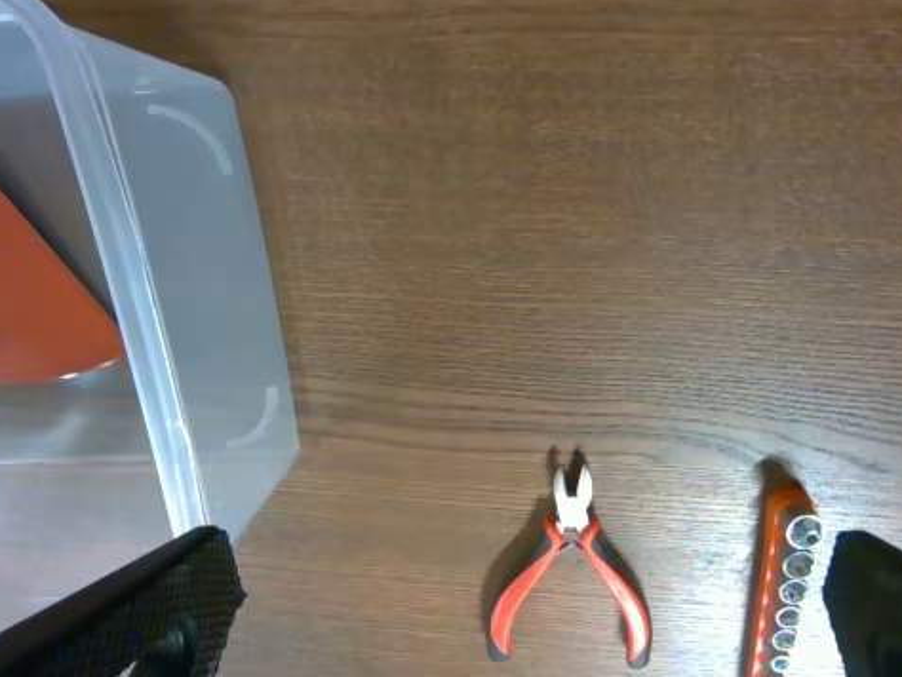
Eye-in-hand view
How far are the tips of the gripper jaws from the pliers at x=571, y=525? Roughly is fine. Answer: around 7 inches
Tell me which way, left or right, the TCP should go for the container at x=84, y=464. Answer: left
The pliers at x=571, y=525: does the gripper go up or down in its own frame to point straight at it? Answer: down
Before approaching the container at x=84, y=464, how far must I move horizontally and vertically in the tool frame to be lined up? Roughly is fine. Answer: 8 inches to the left, then 4 inches down
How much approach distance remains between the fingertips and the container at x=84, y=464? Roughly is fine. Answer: around 7 inches
